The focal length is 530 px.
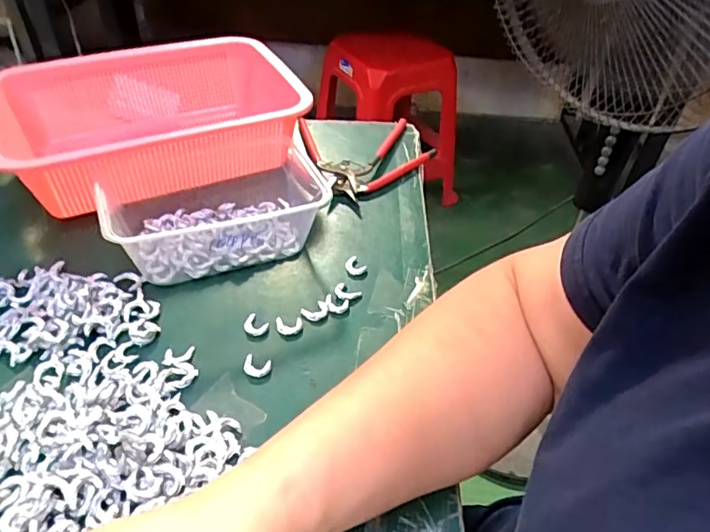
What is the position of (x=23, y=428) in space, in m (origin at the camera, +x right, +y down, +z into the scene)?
(-0.189, 0.093, 0.303)

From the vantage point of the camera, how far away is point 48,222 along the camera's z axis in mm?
446

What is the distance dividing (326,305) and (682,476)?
0.259 m

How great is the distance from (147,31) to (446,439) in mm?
1897

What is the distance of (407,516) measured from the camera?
0.926ft

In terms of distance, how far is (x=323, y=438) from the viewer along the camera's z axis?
9.16 inches

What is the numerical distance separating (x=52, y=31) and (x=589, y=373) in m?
1.526

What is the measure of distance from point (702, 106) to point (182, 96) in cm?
52.2

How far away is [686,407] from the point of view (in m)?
0.168

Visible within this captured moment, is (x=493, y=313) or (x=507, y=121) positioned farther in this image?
(x=507, y=121)

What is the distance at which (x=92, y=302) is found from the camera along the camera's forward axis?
372 mm

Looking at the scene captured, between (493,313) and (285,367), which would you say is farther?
(285,367)

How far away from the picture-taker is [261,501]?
8.20 inches

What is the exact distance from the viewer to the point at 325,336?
1.209 ft

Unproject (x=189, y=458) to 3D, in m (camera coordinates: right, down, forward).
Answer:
(-0.093, 0.108, 0.298)

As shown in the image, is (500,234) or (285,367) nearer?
(285,367)

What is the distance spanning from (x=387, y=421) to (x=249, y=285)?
0.626ft

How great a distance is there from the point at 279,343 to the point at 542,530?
0.208m

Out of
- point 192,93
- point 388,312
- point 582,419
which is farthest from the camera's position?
point 192,93

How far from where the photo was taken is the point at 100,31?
5.324 ft

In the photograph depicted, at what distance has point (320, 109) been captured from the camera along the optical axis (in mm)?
1555

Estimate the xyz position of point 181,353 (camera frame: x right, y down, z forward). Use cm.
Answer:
(-11.6, 5.9, 35.4)

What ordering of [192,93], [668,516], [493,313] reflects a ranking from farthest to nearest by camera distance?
[192,93] → [493,313] → [668,516]
